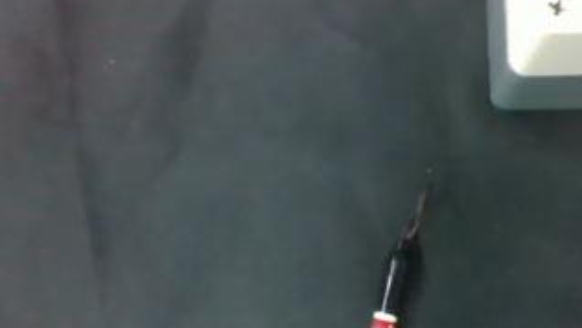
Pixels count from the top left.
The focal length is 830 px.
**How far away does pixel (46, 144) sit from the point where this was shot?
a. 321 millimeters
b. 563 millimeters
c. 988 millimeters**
a

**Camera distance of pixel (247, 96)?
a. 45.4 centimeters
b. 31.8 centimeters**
b

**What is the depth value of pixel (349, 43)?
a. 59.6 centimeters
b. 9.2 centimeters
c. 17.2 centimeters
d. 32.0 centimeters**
d

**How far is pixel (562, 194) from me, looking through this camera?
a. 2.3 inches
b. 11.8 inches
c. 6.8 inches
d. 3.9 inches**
b

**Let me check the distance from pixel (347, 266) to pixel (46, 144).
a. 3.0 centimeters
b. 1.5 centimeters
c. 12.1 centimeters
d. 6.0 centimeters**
c

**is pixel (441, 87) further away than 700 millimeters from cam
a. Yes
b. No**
b

